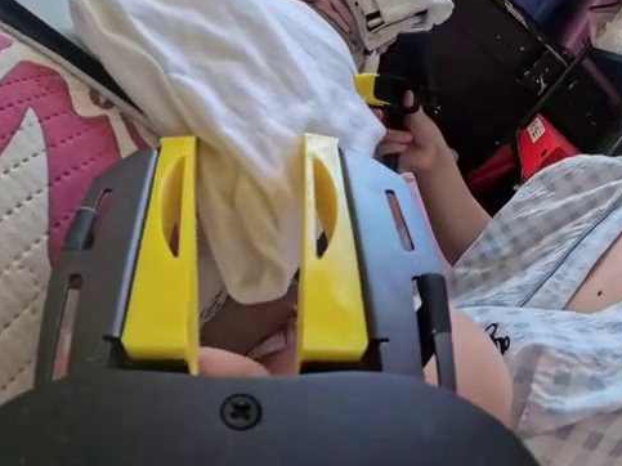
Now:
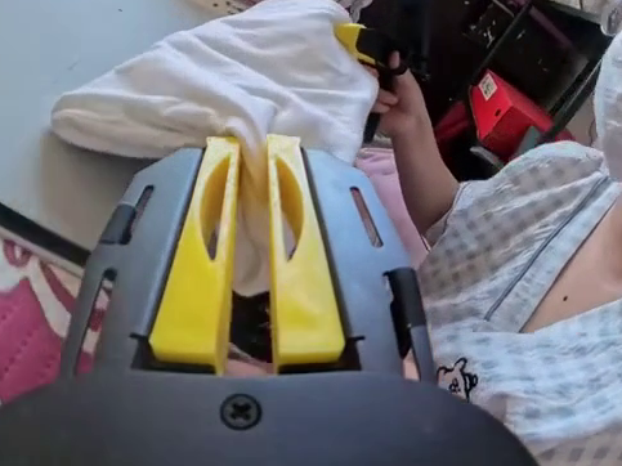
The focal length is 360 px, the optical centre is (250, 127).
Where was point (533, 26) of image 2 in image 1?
[585, 77]
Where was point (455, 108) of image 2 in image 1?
[501, 151]
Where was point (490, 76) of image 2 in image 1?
[539, 120]
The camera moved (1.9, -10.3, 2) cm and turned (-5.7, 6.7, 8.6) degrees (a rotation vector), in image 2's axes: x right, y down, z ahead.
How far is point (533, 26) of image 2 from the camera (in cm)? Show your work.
Same point in image 1: (585, 77)
Lens distortion: too large to triangulate
Depth by eye ≈ 125.9 cm
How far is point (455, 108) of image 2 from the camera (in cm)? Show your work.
Same point in image 1: (501, 151)
Lens distortion: too large to triangulate
Depth by eye ≈ 137.5 cm
